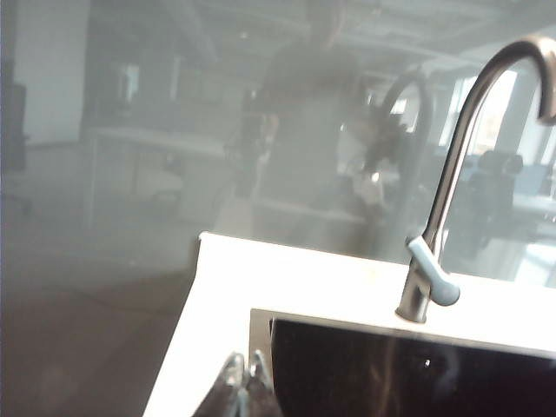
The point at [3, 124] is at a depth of 56.7cm.
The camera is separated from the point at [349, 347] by 52.1cm.
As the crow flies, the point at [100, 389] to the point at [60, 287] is 19.3cm.
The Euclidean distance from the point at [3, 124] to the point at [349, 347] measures 57.7cm.
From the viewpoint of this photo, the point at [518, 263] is 68.8cm away.
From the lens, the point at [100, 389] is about 67.2cm away.
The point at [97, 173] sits 59.3cm from the camera.
